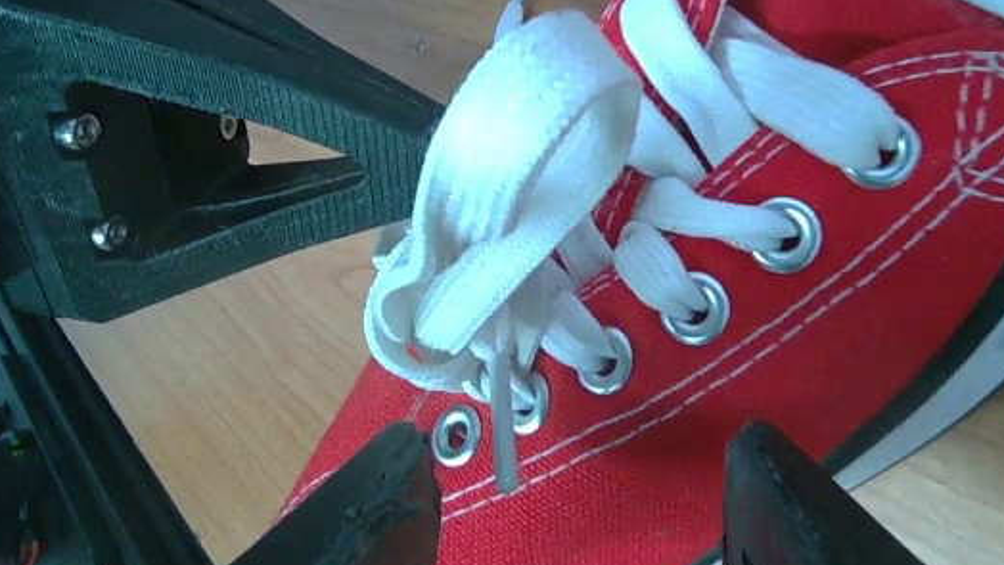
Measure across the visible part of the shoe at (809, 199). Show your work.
Actual size ≈ 8.3 cm
Edges: (608, 5), (999, 384)
Apparent size = √((999 - 608)² + (384 - 5)²) = 545 px
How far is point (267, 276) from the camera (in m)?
0.27
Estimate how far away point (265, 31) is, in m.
0.14
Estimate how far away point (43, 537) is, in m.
0.36
